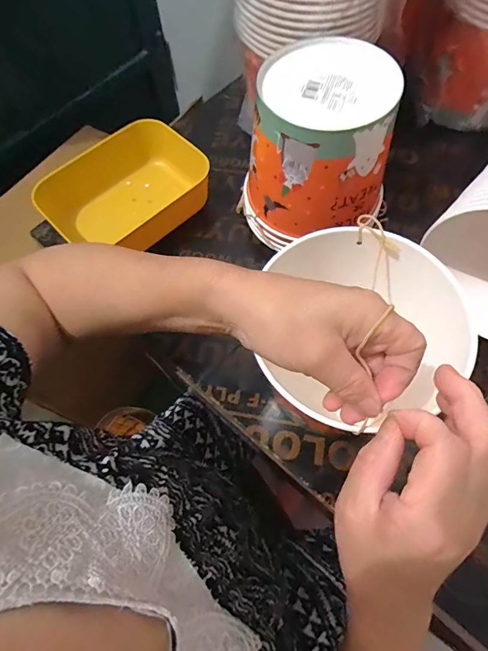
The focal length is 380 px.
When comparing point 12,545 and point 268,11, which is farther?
point 268,11

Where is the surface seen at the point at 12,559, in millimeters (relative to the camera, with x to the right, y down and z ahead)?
(-116, 117, 192)

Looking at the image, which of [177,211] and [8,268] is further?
[177,211]

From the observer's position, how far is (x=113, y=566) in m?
0.230

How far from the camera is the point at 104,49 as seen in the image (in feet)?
3.918

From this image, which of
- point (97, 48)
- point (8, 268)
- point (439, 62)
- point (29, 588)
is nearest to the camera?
point (29, 588)

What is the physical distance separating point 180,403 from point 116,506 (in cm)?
38.2

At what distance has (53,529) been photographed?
0.219 meters

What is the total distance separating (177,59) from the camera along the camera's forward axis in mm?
1325

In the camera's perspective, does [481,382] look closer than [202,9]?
Yes

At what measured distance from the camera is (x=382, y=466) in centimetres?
22.2

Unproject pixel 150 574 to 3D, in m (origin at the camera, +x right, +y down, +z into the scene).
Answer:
(-0.060, 0.160, 0.247)

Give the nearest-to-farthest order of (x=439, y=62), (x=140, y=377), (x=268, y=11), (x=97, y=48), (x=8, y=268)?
(x=8, y=268)
(x=268, y=11)
(x=439, y=62)
(x=140, y=377)
(x=97, y=48)

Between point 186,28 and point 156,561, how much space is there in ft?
5.040

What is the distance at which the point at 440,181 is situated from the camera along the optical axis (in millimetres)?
508

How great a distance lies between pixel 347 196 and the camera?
15.36 inches

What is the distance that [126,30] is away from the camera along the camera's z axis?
1215 millimetres

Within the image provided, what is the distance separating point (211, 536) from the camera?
1.141 feet

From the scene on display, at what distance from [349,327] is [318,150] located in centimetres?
19.8

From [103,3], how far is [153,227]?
1.035 metres

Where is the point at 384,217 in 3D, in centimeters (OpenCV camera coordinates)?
(17.4, -13.4, 47.8)
